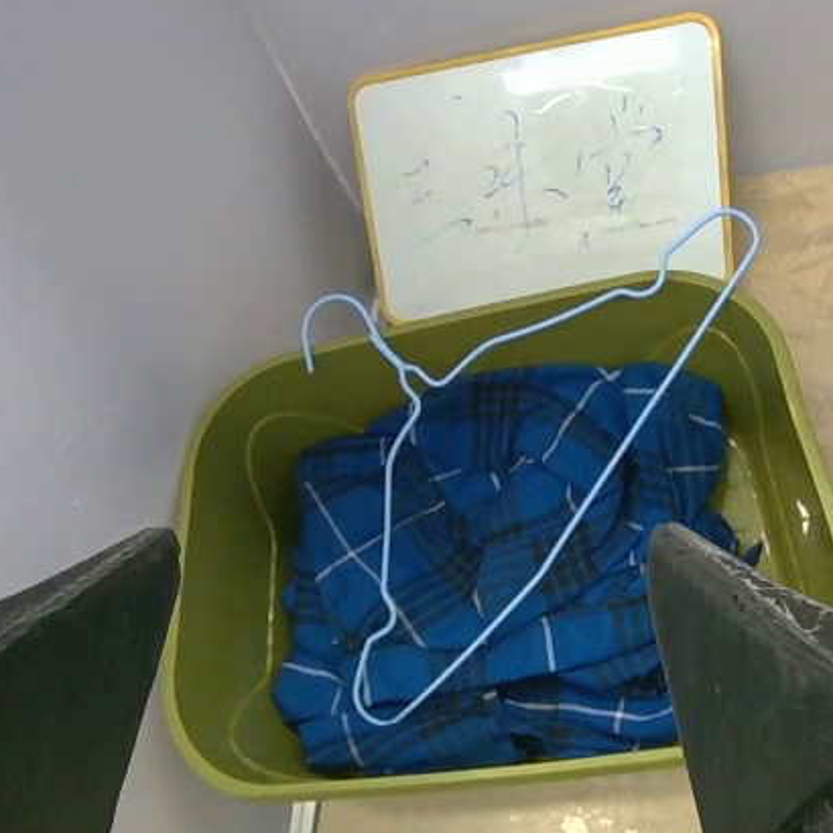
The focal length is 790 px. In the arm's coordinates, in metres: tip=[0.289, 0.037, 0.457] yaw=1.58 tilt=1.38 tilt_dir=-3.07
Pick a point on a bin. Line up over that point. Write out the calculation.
Bin: at (238, 513)
Spot straight below the gripper: (628, 775)
Gap right in the picture ≈ -0.241 m
Gap up in the picture ≈ 0.165 m
Picture right, in the arm's axes = (cos(yaw), sin(yaw)) = (cos(1.58), sin(1.58)) = (-0.009, 1.000)
Picture up, in the arm's axes = (-sin(yaw), cos(yaw)) = (-1.000, -0.009)
Move = gap right × picture right + gap up × picture up = -0.241 × (-0.009, 1.000) + 0.165 × (-1.000, -0.009) = (-0.163, -0.242) m
New position = tip + move = (0.289, 0.037) + (-0.163, -0.242) = (0.126, -0.205) m
Length of the move = √((-0.163)² + (-0.242)²) = 0.292 m
Lined up to begin with (within 0.02 m)? 0.292 ≥ 0.02, so no
